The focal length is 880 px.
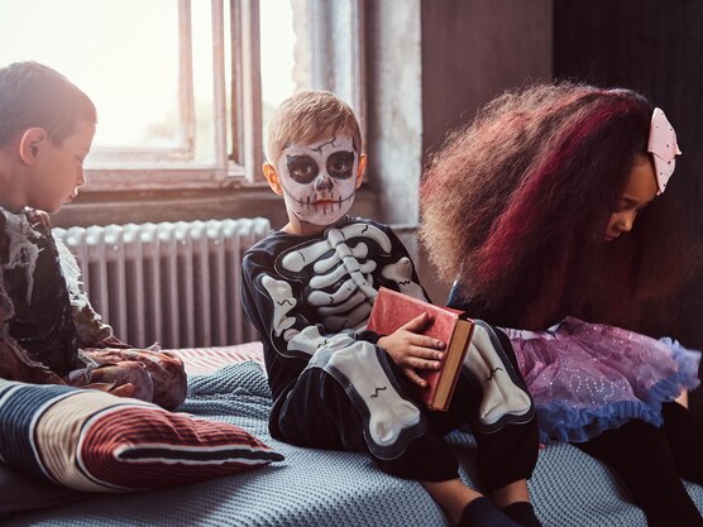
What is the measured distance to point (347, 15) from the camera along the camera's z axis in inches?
131

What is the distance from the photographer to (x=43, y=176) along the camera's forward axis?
133cm

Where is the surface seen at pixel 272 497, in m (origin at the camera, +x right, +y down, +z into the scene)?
(-0.10, 0.31, 1.15)

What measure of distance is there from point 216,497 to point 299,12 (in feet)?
8.42

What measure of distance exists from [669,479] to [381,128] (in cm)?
219

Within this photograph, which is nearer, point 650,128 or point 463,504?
point 463,504

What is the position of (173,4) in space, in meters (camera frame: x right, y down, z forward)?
(-0.62, -0.90, 3.05)

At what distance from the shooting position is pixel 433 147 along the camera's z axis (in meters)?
3.26

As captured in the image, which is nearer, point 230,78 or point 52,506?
point 52,506

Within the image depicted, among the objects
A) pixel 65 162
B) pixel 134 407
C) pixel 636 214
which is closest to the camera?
pixel 134 407

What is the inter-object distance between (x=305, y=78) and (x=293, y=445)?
2.26 meters

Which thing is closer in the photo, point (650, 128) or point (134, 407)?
point (134, 407)

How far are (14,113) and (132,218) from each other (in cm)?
162

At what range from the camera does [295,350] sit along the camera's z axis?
138 centimetres

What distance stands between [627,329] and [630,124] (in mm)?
403

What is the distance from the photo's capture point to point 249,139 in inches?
126

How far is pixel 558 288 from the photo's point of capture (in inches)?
59.5

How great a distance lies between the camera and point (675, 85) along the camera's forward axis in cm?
311

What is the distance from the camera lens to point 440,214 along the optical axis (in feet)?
5.38

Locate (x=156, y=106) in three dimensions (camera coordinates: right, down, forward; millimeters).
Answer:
(-688, -552, 3099)

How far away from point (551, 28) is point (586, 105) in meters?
2.15

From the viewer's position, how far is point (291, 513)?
43.8 inches

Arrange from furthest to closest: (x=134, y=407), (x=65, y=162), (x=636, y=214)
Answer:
(x=636, y=214) → (x=65, y=162) → (x=134, y=407)
